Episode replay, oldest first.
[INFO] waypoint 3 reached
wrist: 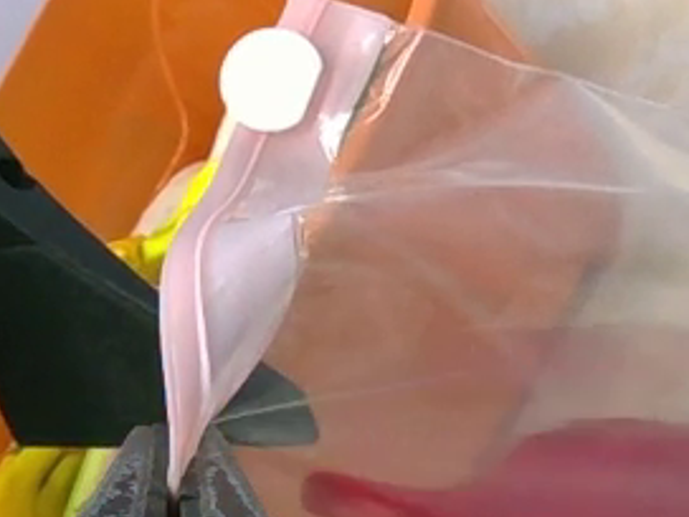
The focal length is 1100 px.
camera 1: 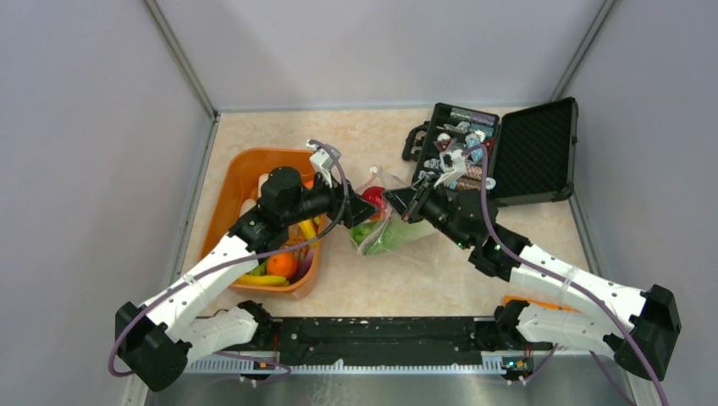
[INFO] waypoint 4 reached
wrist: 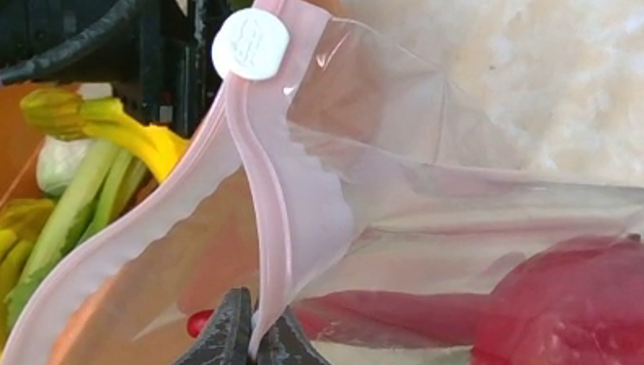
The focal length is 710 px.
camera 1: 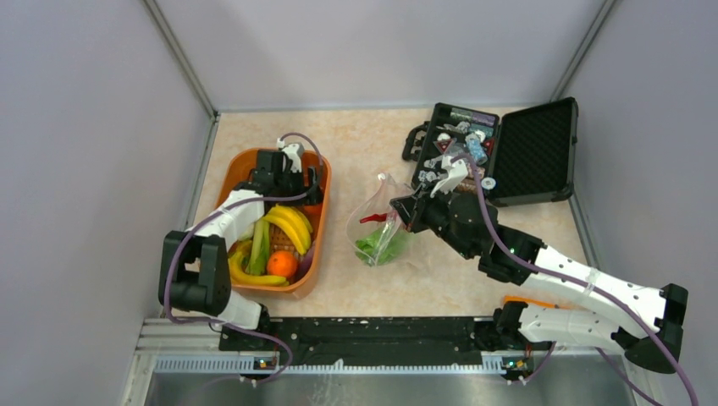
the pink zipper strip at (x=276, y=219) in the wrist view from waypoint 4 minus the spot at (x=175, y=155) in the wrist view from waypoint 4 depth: -12.9 inches
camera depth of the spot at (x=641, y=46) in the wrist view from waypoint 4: 17.8 inches
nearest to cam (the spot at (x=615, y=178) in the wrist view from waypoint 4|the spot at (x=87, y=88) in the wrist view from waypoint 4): The spot at (x=615, y=178) in the wrist view from waypoint 4
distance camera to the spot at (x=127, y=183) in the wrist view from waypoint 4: 20.9 inches
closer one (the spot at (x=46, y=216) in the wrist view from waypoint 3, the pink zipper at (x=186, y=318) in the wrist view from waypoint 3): The pink zipper at (x=186, y=318) in the wrist view from waypoint 3
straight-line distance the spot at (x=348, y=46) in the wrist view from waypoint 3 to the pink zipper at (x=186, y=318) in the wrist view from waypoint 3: 2.0 inches
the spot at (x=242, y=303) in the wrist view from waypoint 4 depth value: 5.2 inches
